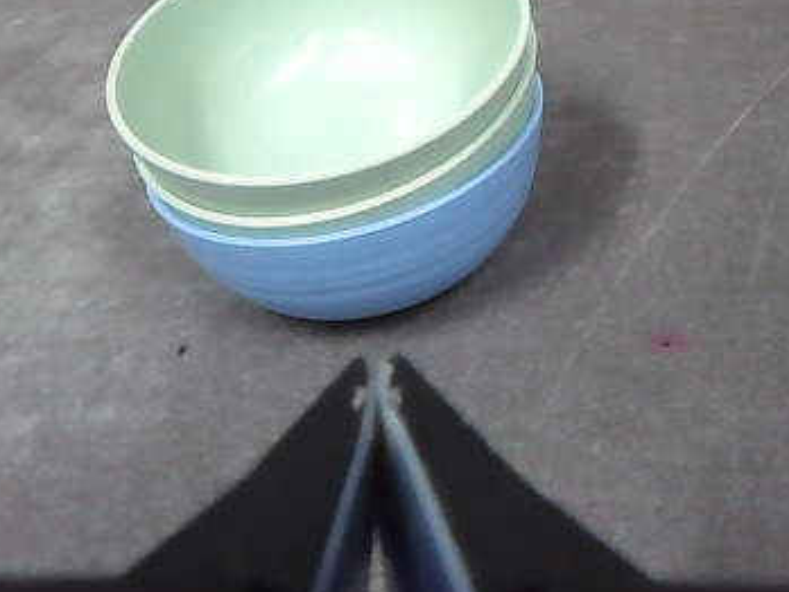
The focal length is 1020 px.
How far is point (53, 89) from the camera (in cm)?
55.3
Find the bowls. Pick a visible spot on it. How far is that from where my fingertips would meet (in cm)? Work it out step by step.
Where the fingertips would meet: pixel (378, 383), depth ≈ 13.4 cm
Bowls: pixel (331, 111), depth ≈ 37.8 cm
Ahead = object depth - fingertip depth = 37.8 - 13.4 = 24.4 cm
Right of the fingertips ≈ -1.8 cm
Down from the fingertips ≈ -5.4 cm
Distance = sqrt(ahead^2 + right^2 + down^2) = sqrt(24.4^2 + (-1.8)^2 + (-5.4)^2) = 25.1 cm
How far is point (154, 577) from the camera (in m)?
0.08
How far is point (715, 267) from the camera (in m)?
0.32
